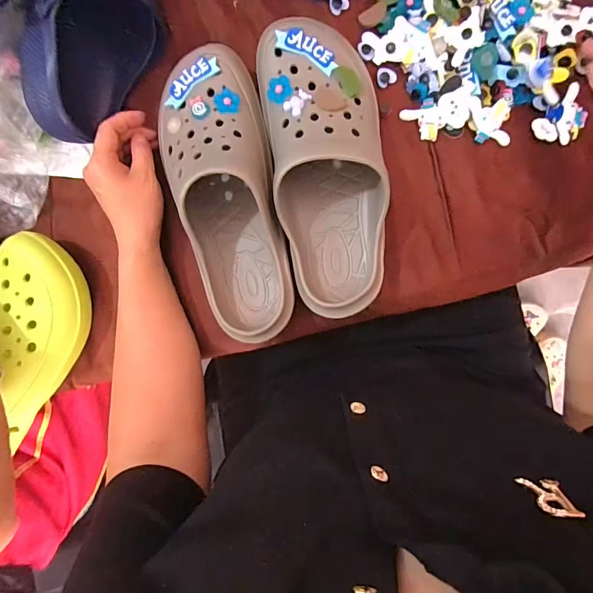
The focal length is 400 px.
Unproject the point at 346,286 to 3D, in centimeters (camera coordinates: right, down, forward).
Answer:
(5.2, -1.0, 41.3)

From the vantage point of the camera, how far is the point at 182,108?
388 mm

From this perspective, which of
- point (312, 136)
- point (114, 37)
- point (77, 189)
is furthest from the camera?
point (77, 189)

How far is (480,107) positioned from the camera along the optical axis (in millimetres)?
398

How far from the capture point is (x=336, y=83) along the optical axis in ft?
1.222

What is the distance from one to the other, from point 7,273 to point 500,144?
1.733 feet

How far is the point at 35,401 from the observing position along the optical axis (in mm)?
435

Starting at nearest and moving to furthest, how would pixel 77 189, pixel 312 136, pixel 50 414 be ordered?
pixel 312 136 < pixel 77 189 < pixel 50 414

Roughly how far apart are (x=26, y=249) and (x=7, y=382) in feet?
0.445

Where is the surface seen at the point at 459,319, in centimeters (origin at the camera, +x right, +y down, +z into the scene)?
(19.5, 2.8, 47.5)

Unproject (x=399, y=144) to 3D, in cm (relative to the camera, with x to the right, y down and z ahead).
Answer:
(11.1, -16.4, 42.8)

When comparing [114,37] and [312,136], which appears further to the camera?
[114,37]

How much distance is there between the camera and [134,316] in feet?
1.294

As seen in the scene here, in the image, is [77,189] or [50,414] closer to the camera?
[77,189]

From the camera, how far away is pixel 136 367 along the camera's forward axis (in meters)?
0.387

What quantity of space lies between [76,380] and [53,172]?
0.777ft

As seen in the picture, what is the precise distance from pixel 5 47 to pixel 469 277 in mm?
504

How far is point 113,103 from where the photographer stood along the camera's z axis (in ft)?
1.397

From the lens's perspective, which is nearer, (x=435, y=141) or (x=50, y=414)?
(x=435, y=141)

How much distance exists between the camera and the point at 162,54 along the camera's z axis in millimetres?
441

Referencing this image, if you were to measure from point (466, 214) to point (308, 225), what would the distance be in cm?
16.8

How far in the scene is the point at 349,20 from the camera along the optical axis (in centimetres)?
42.5

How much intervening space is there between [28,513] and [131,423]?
0.924ft
